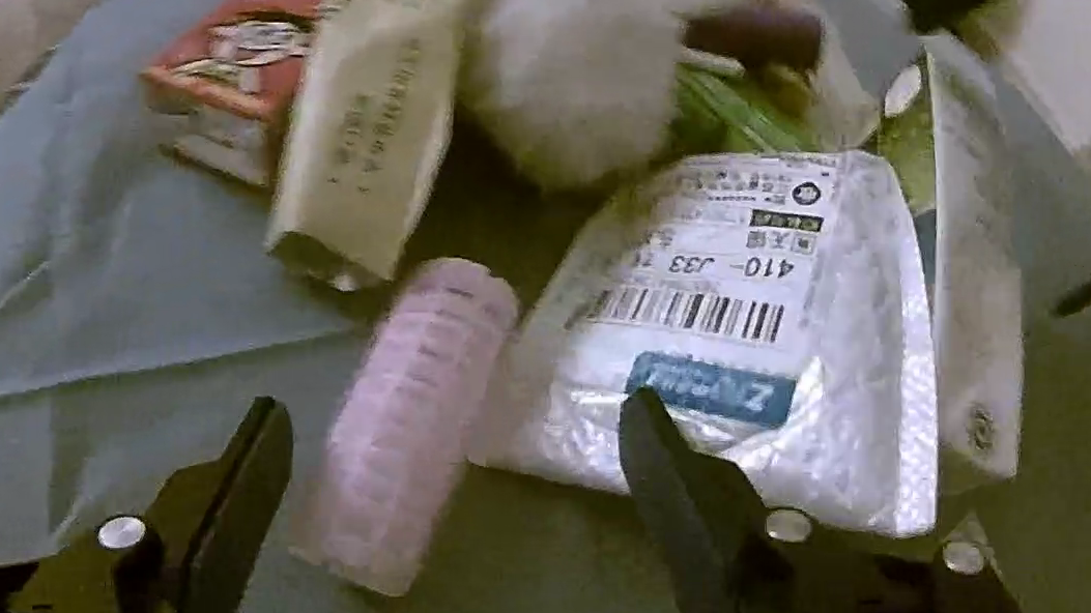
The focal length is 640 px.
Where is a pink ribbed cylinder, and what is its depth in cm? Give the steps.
Pixel: (414, 425)
Endpoints: (344, 395), (472, 447)
Size in the image = sqrt((472 - 344)**2 + (447 - 395)**2) = 138 px
Real size ~ 2.8 cm
Distance = focal length * real size / size in the image = 640 * 2.8 / 138 = 13.0 cm
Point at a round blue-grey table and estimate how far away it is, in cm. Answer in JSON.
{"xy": [76, 300], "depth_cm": 14.6}
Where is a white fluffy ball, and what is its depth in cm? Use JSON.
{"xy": [574, 71], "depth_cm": 14.8}
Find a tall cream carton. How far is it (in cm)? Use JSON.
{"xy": [366, 113], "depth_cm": 14.3}
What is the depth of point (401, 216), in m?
0.140
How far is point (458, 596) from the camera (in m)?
0.117
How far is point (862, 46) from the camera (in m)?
0.280
